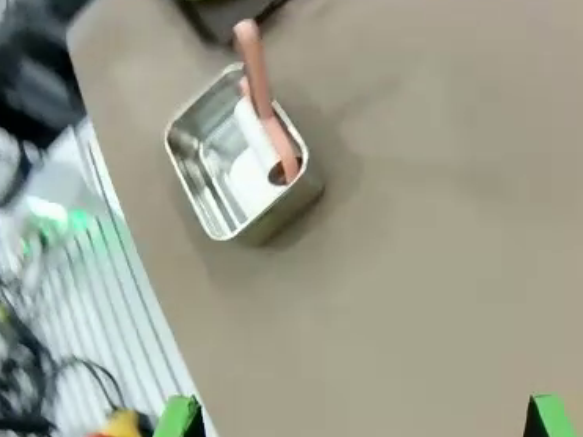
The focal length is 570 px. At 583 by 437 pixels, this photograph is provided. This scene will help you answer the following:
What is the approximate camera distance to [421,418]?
0.443 m

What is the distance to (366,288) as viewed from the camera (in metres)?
0.507

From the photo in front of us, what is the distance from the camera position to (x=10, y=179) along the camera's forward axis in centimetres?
88.6

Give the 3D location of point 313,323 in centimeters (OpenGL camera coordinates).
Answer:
(1.9, -9.6, -52.2)

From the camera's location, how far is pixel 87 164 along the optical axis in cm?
102.6

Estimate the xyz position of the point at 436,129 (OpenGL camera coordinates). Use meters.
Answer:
(0.135, 0.085, -0.524)

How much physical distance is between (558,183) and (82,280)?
2.536 feet

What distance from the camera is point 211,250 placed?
613 millimetres

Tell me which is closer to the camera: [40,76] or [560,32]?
[560,32]

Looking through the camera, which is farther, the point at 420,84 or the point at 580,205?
the point at 420,84

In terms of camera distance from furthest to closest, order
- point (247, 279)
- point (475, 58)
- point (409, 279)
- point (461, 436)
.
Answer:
point (247, 279)
point (475, 58)
point (409, 279)
point (461, 436)

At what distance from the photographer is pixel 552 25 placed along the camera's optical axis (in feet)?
1.631

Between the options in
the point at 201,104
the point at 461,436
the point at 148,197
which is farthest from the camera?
the point at 148,197

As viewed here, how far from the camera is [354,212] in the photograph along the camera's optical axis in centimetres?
53.9

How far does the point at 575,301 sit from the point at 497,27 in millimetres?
286

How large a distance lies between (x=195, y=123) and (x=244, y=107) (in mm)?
77

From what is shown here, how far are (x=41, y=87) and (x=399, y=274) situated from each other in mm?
2139

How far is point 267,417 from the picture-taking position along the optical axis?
1.684 ft

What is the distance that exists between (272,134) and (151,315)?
40.7 cm

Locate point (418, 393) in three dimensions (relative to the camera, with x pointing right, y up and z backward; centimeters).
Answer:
(10.4, -14.6, -45.1)

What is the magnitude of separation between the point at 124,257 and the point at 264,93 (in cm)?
48.0

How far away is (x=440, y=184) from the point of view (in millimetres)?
503

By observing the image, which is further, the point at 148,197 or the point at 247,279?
the point at 148,197
